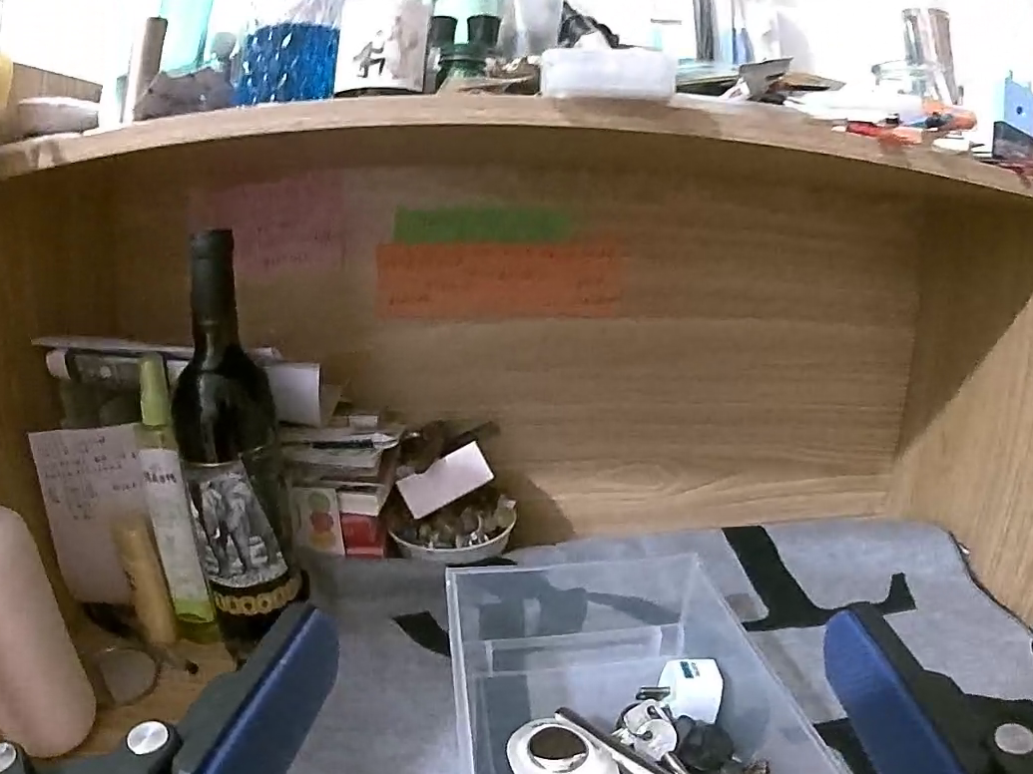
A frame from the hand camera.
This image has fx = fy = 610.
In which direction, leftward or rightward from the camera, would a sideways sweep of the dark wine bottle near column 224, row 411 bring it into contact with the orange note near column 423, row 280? rightward
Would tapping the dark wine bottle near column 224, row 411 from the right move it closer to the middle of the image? no
